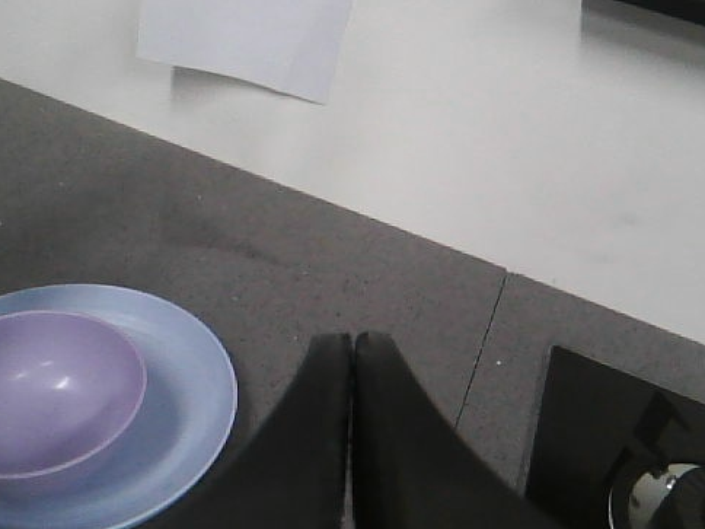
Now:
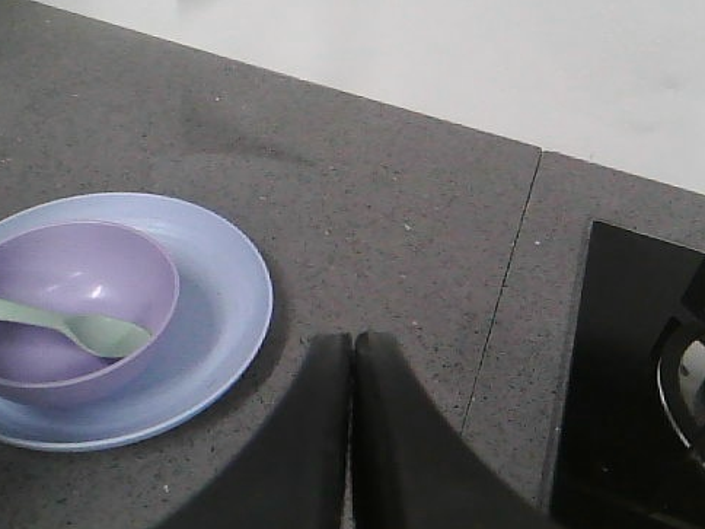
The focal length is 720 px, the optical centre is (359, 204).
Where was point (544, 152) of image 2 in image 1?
[509, 273]
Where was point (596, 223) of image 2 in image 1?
[555, 348]
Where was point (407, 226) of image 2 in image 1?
hidden
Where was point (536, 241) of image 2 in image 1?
[498, 361]
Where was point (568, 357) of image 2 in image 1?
[523, 482]
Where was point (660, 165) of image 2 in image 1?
[617, 295]
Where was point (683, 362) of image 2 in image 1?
[634, 493]
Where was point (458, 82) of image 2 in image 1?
[431, 200]
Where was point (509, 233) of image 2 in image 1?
[471, 351]
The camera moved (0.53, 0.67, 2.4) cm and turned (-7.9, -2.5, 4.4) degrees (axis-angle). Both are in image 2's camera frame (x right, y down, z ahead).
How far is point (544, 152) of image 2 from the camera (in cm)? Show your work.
In image 1: (509, 273)
Lens distortion: small
Corrected for the turn = (509, 273) rotated by (7.9, 2.5, -4.4) degrees = (543, 161)
Parallax in y = 161 - 152 = 9 px, too small to triangulate
Depth by eye ~ 71.1 cm
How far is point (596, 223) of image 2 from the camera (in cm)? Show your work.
In image 1: (555, 348)
Lens distortion: small
Corrected for the turn = (555, 348) rotated by (7.9, 2.5, -4.4) degrees = (592, 232)
Parallax in y = 232 - 223 = 9 px, too small to triangulate
Depth by eye ~ 62.4 cm
